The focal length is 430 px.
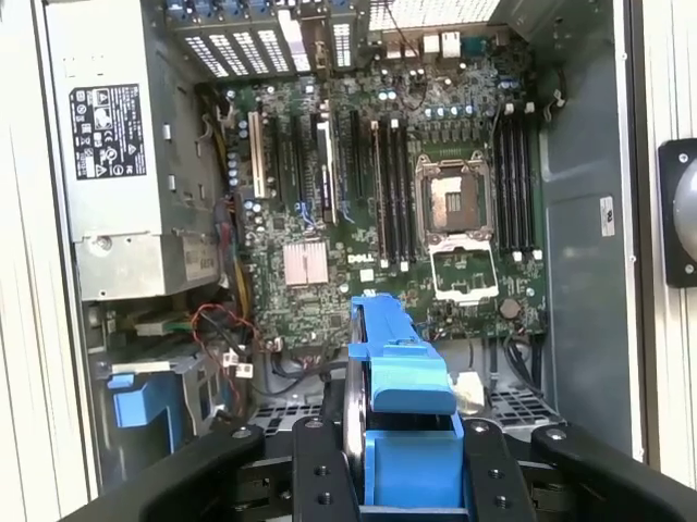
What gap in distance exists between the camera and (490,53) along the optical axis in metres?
0.437

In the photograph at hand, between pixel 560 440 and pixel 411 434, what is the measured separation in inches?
1.53

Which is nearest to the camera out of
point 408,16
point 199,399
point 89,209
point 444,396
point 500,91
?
point 444,396

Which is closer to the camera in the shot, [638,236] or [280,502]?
[280,502]

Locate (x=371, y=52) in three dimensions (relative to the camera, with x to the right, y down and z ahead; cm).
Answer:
(2.4, -21.7, 43.4)

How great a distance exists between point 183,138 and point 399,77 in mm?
220

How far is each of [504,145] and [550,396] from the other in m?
0.274

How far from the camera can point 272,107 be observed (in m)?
0.447

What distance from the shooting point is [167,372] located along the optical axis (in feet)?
1.122

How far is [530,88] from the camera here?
0.436 meters

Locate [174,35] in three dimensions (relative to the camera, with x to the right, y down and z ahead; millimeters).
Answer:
(-139, -186, 342)

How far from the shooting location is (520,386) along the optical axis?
1.567ft

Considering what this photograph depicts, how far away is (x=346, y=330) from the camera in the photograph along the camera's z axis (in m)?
0.459

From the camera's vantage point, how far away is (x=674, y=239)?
0.468 m

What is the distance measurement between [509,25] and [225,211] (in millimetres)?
318

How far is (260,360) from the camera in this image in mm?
476

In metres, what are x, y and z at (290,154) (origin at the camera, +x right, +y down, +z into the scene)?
(-0.060, -0.117, 0.448)

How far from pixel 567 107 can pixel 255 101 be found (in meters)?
0.303

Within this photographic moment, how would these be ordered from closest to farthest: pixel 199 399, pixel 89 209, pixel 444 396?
pixel 444 396
pixel 89 209
pixel 199 399

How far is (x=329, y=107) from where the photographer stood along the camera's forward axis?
37.7 centimetres

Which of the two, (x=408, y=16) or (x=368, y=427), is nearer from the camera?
(x=368, y=427)

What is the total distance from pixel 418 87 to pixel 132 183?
0.942 feet

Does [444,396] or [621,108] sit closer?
[444,396]
